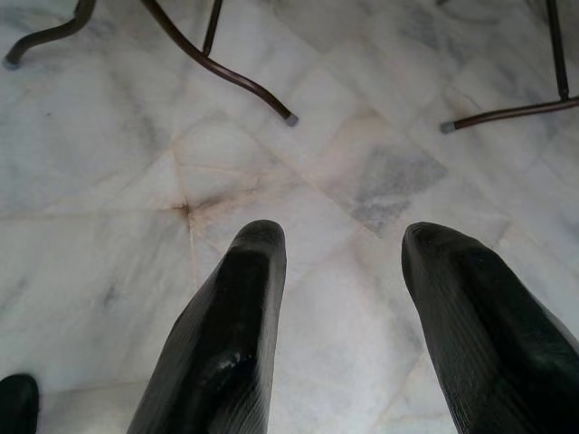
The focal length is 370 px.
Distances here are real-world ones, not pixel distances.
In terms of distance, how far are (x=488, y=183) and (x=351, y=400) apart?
57.2 centimetres

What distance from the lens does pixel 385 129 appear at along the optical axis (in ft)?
2.790

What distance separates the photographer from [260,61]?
0.856 metres

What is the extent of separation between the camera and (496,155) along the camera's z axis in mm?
867

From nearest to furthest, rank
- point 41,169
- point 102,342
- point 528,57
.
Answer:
point 102,342
point 41,169
point 528,57

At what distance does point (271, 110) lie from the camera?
32.62 inches

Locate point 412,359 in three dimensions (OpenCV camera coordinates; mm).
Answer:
(242, 283, 705)

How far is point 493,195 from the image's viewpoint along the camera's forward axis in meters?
0.844

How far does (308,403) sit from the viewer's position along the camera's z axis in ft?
2.176

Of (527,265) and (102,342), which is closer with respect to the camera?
(102,342)

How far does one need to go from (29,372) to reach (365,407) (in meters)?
0.599

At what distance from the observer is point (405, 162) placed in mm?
838

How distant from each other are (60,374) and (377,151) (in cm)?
76.2

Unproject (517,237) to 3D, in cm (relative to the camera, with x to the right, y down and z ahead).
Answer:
(52.4, 5.5, 83.0)

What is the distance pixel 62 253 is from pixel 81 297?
95 millimetres

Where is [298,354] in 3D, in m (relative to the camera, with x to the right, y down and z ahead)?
(0.021, 0.265, 0.685)

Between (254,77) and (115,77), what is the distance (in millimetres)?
318

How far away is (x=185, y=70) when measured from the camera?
0.841 metres

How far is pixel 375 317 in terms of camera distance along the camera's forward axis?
721mm

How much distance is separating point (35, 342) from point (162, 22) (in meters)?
0.606

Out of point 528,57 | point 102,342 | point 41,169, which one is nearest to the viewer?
point 102,342

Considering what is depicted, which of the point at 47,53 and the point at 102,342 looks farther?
the point at 47,53

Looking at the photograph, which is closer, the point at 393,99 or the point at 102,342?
the point at 102,342
